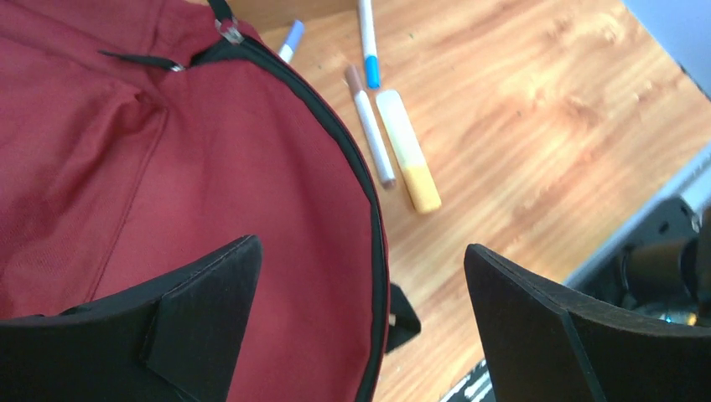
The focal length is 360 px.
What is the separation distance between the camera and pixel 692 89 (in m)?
0.420

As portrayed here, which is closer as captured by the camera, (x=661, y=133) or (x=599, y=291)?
(x=599, y=291)

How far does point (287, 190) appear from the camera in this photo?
0.228 metres

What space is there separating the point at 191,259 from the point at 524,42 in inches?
15.45

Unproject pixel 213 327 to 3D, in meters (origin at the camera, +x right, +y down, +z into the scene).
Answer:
(-0.044, 0.036, 0.106)

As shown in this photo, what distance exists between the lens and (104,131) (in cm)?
21.7

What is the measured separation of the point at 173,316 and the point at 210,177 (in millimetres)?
163

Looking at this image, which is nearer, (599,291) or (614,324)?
(614,324)

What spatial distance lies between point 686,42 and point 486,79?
315 millimetres

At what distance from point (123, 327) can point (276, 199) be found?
0.536 feet

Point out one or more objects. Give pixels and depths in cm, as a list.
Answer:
- pens (373, 138): 32.6 cm
- bag (127, 167): 22.2 cm

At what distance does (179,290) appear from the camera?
3.49 inches

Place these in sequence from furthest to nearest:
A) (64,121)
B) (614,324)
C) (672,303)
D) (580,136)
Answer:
(580,136) > (672,303) > (64,121) > (614,324)

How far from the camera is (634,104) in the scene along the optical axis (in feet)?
1.308

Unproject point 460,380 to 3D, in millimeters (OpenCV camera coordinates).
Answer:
(81, 144, 294)

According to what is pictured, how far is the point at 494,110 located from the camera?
36.4cm

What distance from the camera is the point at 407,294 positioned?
30.4cm

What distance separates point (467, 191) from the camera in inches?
13.24
